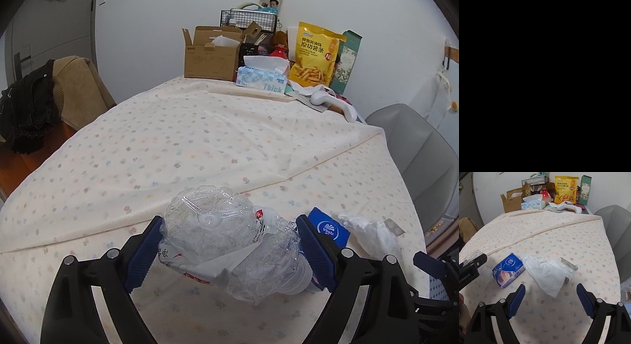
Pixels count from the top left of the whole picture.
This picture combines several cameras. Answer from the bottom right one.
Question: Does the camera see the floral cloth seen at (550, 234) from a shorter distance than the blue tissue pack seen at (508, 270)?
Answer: no

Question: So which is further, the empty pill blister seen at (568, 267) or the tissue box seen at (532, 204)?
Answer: the tissue box

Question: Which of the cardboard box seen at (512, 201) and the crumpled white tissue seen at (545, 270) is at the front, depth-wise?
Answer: the crumpled white tissue

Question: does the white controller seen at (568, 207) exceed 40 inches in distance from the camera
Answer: no

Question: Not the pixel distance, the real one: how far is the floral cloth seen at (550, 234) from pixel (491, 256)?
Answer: 8.0 inches

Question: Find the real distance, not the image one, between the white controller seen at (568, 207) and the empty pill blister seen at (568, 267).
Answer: 16.4 inches

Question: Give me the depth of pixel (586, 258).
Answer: 7.5 inches

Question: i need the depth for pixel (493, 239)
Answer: 10.8 inches

